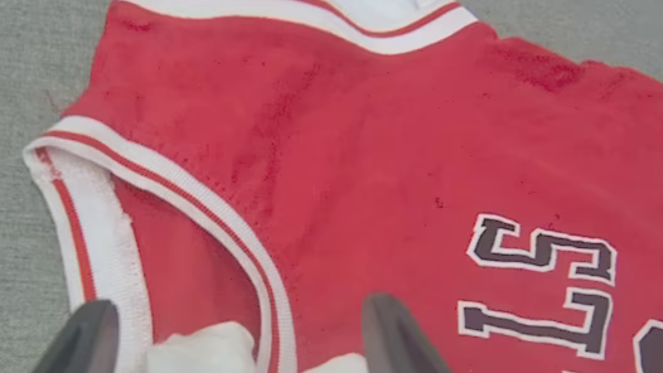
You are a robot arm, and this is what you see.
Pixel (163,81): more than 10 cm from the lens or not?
yes
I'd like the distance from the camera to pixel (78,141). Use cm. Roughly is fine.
20 cm
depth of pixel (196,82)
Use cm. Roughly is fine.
23 cm
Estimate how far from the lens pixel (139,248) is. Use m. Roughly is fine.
0.19 m
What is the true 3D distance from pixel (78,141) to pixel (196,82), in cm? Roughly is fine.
5 cm
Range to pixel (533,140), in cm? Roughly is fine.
29 cm
